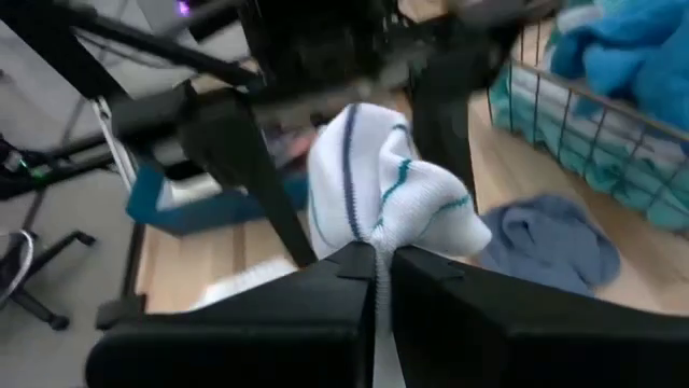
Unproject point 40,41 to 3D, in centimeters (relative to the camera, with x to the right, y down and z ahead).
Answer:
(-35.1, -17.8, 39.8)

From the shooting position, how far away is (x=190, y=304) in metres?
0.379

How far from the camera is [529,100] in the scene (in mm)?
328

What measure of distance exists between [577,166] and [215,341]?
1.271 ft

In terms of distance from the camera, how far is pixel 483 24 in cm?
14.9

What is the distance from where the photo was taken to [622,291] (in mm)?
286

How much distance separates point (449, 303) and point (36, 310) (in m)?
1.939

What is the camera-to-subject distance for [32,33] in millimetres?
390

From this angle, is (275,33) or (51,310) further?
(51,310)

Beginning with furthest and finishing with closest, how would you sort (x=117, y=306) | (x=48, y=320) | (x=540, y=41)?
(x=48, y=320) > (x=540, y=41) > (x=117, y=306)

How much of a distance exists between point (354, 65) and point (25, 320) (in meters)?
2.045

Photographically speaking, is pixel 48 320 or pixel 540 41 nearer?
pixel 540 41

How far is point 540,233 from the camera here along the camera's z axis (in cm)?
30.9

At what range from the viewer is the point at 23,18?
377mm

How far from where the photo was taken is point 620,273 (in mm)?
294

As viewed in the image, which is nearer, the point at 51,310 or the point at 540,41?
the point at 540,41

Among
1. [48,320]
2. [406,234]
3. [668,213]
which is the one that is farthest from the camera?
[48,320]

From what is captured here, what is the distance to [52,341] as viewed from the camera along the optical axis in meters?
1.426

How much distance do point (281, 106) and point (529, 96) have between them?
0.264 metres

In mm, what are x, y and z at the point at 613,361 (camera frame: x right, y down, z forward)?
(29, 18, 38)

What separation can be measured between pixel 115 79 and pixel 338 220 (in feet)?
1.647

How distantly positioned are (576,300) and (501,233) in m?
0.286

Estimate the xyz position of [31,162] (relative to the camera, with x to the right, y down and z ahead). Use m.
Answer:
(-0.524, -0.057, 0.577)
